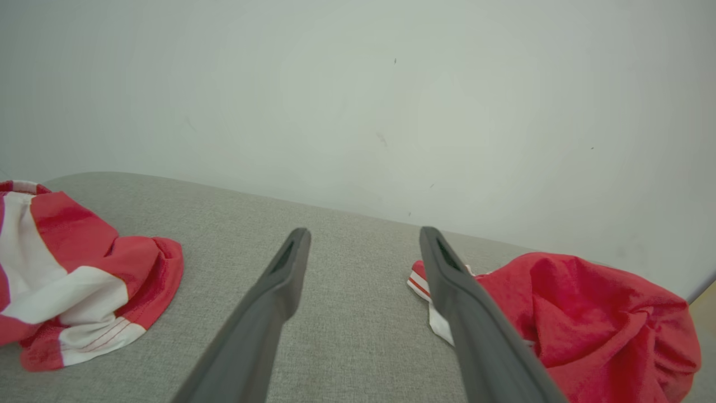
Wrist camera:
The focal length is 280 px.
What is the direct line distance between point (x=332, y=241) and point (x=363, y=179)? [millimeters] 361 millimeters
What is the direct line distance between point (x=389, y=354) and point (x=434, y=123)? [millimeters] 534 millimeters
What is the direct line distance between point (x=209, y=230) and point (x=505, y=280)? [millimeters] 296 millimeters
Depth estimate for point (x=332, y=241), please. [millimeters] 338 millimeters
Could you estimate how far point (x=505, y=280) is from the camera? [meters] 0.233 meters
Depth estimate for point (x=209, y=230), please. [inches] 12.0 inches
